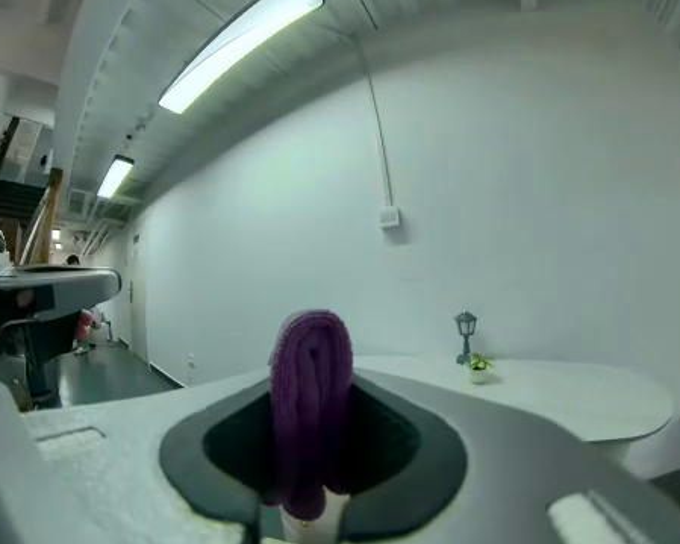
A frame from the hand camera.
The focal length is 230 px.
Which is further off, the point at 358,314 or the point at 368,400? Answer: point at 358,314
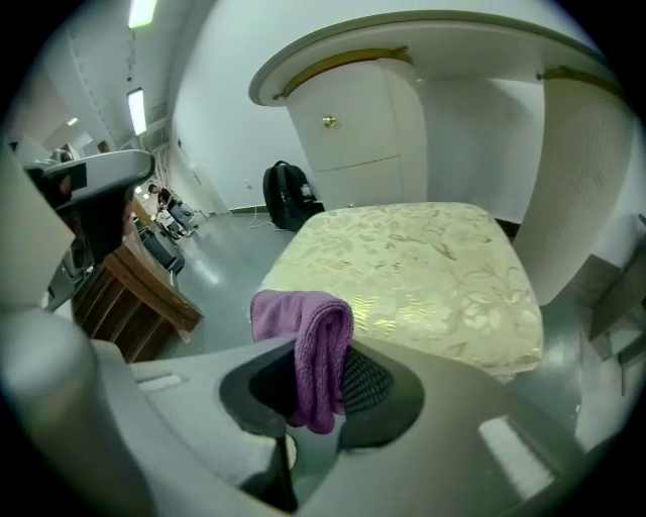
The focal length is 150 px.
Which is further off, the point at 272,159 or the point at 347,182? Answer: point at 272,159
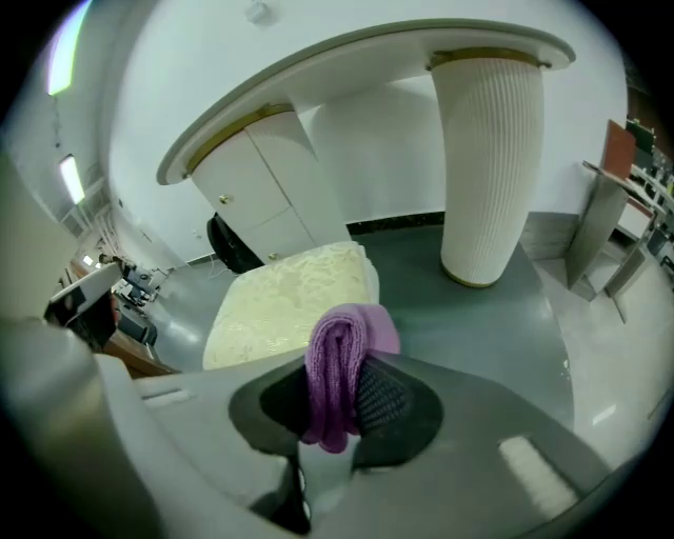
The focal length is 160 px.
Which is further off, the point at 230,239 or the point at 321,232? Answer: point at 230,239
